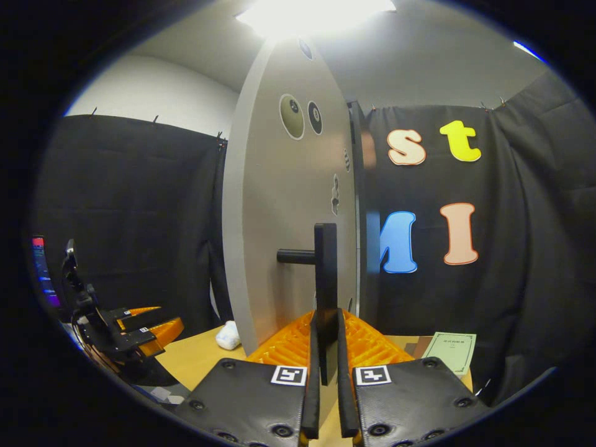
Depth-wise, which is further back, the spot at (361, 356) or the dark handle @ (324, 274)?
Out of the spot at (361, 356) and the dark handle @ (324, 274), the one further from the camera is the dark handle @ (324, 274).
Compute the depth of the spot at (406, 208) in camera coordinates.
Along the camera's viewing axis, the spot at (406, 208) is 70.5 centimetres out.
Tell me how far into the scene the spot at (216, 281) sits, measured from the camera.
The distance from the camera to the spot at (216, 281) is 92.2 centimetres.
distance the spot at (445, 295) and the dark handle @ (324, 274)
As the crow flies, the spot at (445, 295) to the dark handle @ (324, 274) is 79.2 centimetres.
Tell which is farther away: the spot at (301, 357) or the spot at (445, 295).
Comparing the spot at (301, 357) with the spot at (445, 295), the object at greater depth is the spot at (445, 295).
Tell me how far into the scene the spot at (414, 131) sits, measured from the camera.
In camera coordinates, the spot at (414, 131) has a depth of 69.5 centimetres.
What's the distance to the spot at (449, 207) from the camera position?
Along the camera's viewing axis, the spot at (449, 207) is 61.7 centimetres out.
